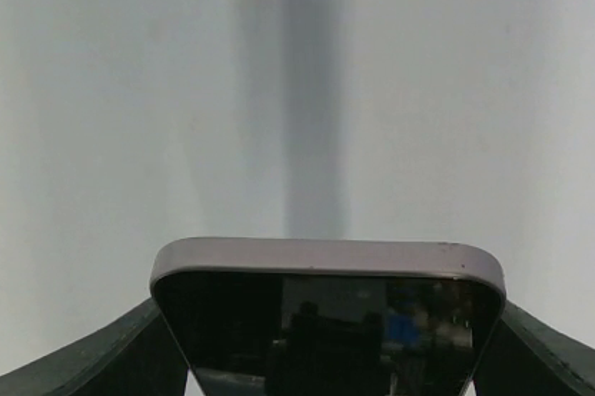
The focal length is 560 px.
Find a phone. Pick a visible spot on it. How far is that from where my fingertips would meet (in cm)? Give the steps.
Where the fingertips would meet: pixel (329, 292), depth: about 14.9 cm
Phone: pixel (332, 352), depth: about 12.6 cm
Forward = object depth - fingertip depth = 12.6 - 14.9 = -2.3 cm
Right of the fingertips: about 0.1 cm
Down from the fingertips: about 1.1 cm
Distance = sqrt(forward^2 + right^2 + down^2) = sqrt((-2.3)^2 + 0.1^2 + 1.1^2) = 2.6 cm
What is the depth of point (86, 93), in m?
0.262
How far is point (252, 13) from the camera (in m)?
0.257
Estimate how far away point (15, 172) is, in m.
0.271
